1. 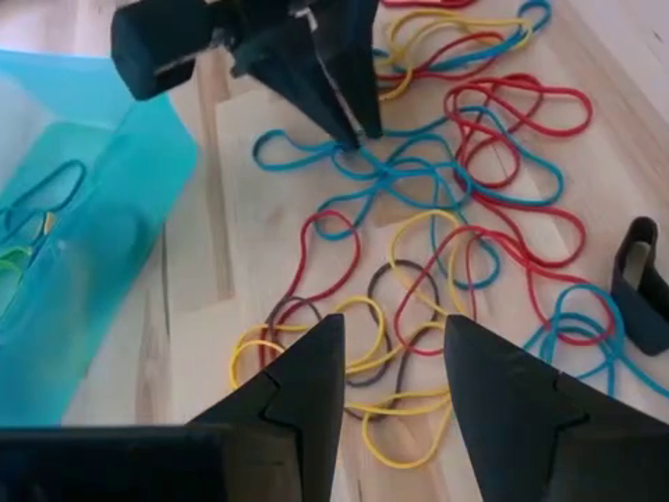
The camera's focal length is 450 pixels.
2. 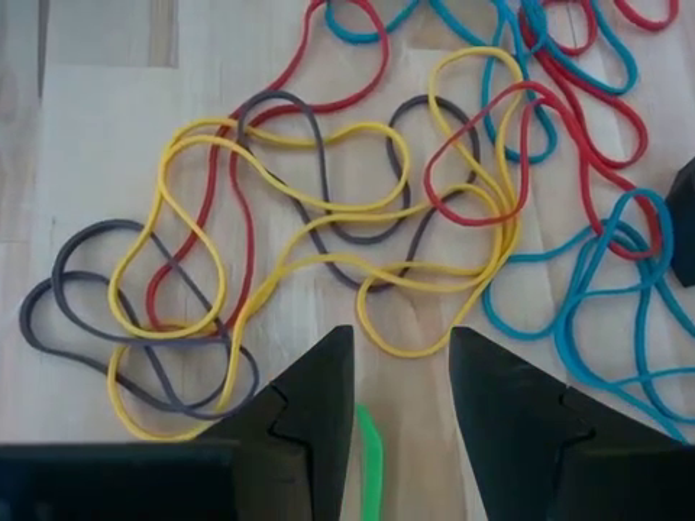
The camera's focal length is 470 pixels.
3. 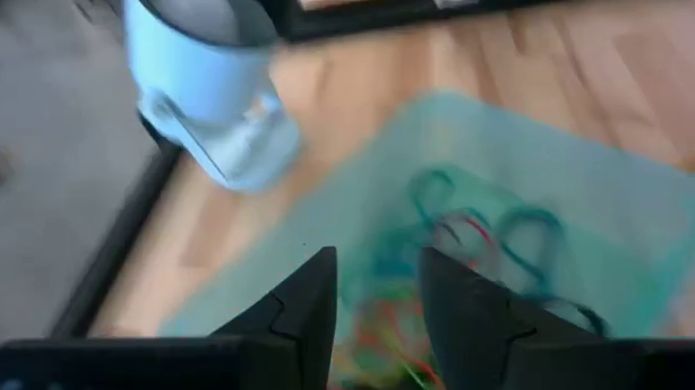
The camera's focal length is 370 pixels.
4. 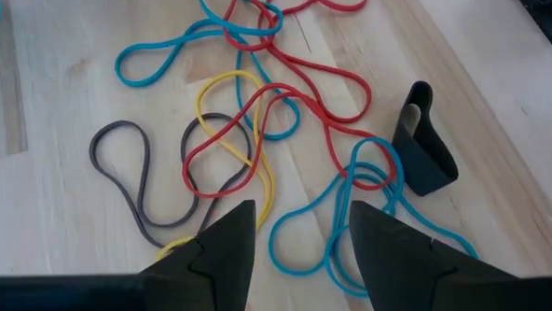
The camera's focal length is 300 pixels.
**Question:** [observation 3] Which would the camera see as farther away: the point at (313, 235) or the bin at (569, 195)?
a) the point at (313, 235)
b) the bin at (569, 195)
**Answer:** a)

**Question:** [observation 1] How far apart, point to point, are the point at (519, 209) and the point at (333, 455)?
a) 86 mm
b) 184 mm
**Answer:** b)

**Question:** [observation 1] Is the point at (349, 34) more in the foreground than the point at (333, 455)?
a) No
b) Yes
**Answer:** a)

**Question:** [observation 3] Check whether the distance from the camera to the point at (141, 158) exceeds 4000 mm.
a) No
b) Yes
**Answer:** a)

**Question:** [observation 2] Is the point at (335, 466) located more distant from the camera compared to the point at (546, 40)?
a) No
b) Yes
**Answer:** a)

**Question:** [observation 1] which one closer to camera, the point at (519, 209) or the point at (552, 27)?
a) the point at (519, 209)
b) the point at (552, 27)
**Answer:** a)

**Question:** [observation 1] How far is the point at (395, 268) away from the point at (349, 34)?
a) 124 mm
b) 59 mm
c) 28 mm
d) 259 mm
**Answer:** a)

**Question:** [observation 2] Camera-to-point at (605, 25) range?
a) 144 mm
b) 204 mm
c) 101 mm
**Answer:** b)

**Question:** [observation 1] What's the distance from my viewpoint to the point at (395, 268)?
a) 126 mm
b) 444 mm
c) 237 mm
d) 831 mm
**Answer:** c)

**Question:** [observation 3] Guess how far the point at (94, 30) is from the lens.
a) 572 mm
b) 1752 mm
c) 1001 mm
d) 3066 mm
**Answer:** d)

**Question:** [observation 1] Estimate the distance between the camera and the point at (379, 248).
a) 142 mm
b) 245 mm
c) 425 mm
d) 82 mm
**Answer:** b)

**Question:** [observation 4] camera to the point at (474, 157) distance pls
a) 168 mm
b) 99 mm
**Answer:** a)

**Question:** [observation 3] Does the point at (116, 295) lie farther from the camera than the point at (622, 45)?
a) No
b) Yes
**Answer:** a)

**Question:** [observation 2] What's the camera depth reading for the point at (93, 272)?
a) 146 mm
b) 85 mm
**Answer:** a)

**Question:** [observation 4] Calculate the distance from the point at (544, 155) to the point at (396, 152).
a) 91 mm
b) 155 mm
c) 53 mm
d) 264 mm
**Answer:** a)

